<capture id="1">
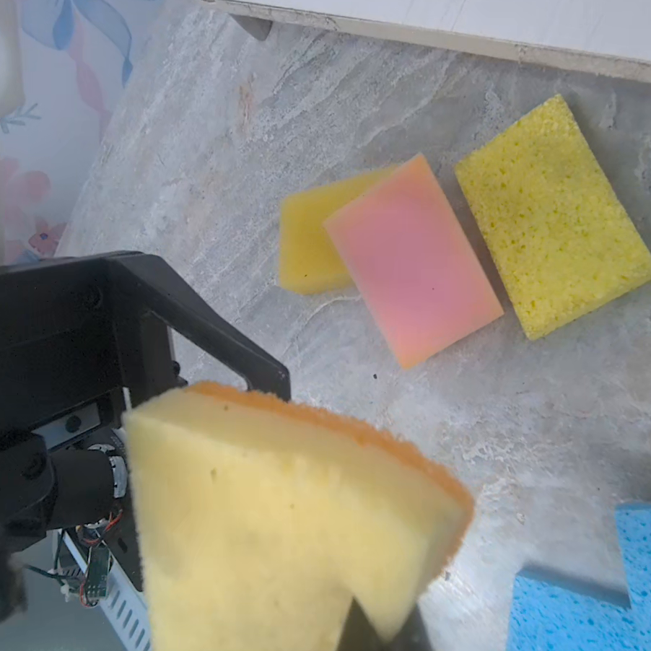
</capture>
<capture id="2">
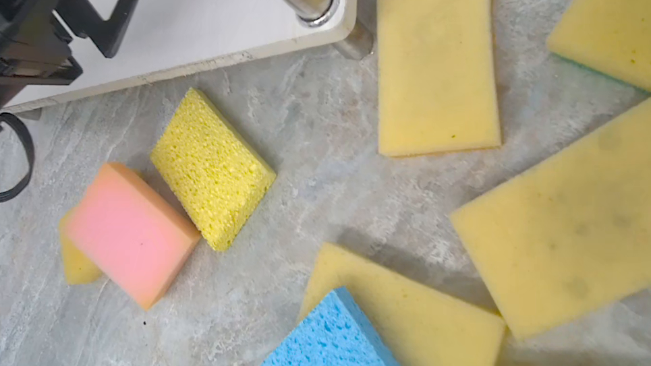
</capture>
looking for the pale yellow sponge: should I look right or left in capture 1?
right
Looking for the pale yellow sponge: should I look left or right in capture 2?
left
